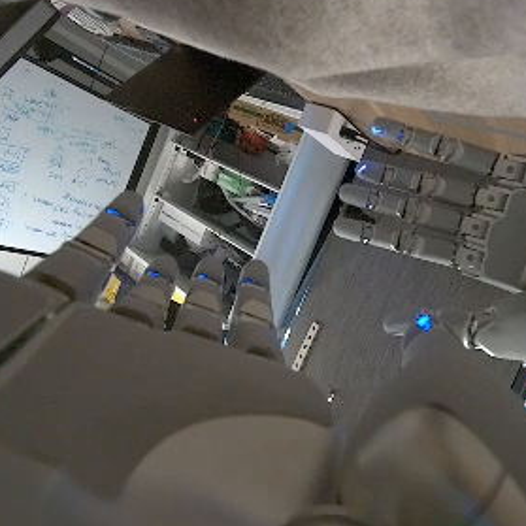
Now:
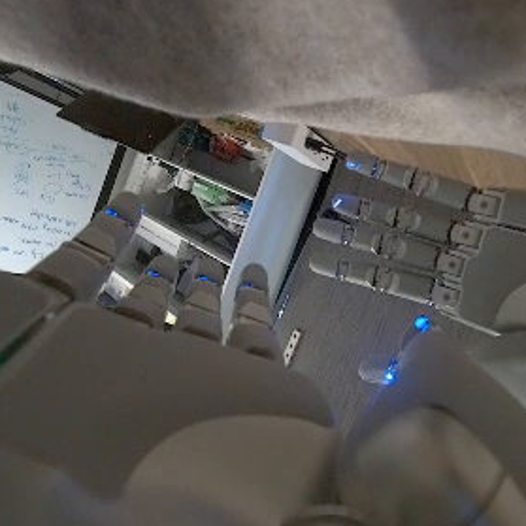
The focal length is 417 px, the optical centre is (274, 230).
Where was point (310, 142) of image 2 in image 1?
[344, 131]
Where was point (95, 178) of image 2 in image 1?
[124, 164]
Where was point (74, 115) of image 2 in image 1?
[119, 98]
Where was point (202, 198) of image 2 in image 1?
[227, 189]
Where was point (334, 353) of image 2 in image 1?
[353, 345]
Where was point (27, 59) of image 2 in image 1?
[168, 24]
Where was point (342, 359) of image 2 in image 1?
[360, 351]
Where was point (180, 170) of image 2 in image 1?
[206, 161]
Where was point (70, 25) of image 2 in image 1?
out of view
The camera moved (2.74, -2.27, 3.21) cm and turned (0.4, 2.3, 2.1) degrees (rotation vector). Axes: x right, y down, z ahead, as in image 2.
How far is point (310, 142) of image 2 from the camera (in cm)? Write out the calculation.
Same point in image 1: (344, 131)
Lens distortion: small, but non-square pixels can throw off triangulation
Estimated depth ≈ 69.5 cm
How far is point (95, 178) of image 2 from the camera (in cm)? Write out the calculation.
Same point in image 1: (124, 164)
Lens distortion: small
With the camera's turn undone = (124, 164) rotated by (-0.4, -2.3, -2.1) degrees = (103, 172)
Parallax in x = 103 − 95 = 8 px, too small to triangulate
Estimated depth ≈ 199.9 cm
